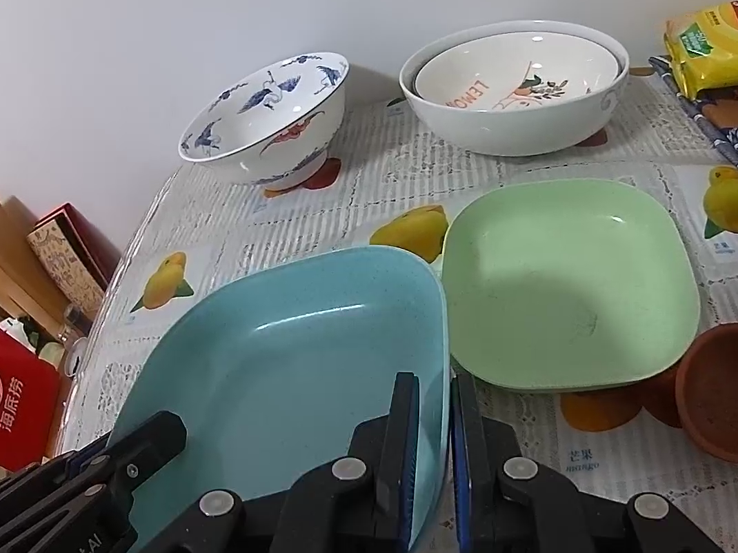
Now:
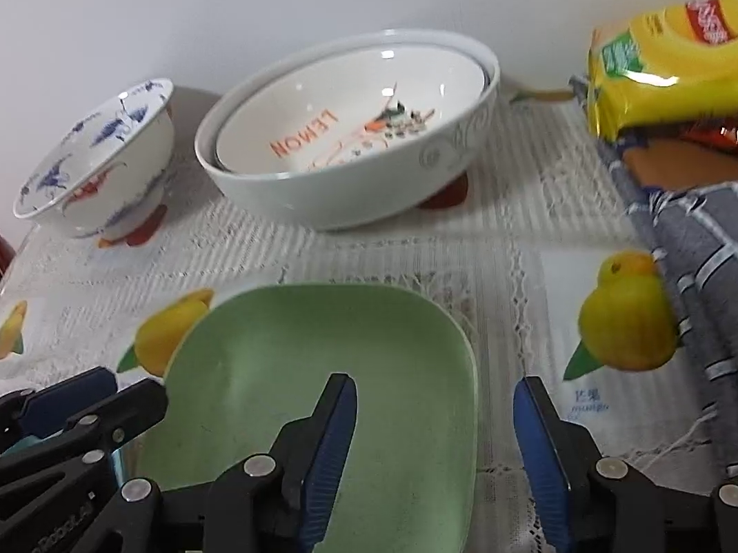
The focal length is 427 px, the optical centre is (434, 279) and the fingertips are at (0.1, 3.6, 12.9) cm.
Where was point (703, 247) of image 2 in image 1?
out of view
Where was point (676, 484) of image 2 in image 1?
out of view
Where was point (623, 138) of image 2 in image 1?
[699, 98]
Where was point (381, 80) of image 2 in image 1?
[528, 57]
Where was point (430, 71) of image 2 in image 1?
[571, 50]
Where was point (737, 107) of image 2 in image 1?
out of view
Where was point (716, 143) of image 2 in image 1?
out of view
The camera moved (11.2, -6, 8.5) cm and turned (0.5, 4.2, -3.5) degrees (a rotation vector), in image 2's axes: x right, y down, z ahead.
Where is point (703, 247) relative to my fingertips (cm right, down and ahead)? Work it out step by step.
Same point in image 1: out of view, so can't triangulate
Depth by eye ~ 15.4 cm
Right of the camera ~ 11.4 cm
Down from the camera ~ -1.4 cm
From the fingertips = (right, down, depth) - fingertips = (11.4, -1.4, 15.4) - (0.1, 3.6, 12.9) = (11.3, -5.0, 2.5) cm
Is that point where the fingertips would close? no
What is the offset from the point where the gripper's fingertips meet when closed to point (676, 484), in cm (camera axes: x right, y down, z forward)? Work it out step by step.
Same point in image 1: out of view, so can't triangulate
Depth by eye ~ 13.8 cm
Right of the camera ~ 9.9 cm
Down from the camera ~ 8.3 cm
From the fingertips = (right, down, depth) - fingertips = (9.9, 8.3, 13.8) - (0.1, 3.6, 12.9) = (9.8, 4.7, 0.9) cm
Is that point where the fingertips would close? no
